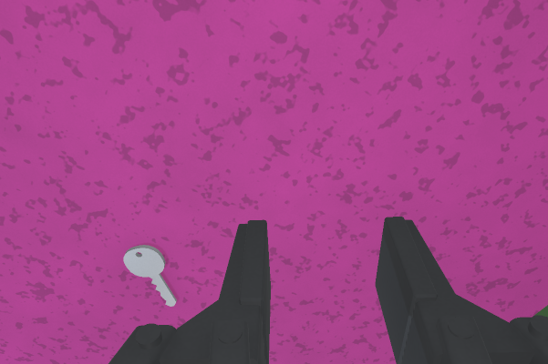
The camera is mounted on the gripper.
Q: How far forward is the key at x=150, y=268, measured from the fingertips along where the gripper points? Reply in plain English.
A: The approach-axis offset between the TCP and the key at x=150, y=268 is 9.8 cm.
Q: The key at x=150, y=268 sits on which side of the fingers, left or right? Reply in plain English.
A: Relative to the end effector, the key at x=150, y=268 falls on the left.
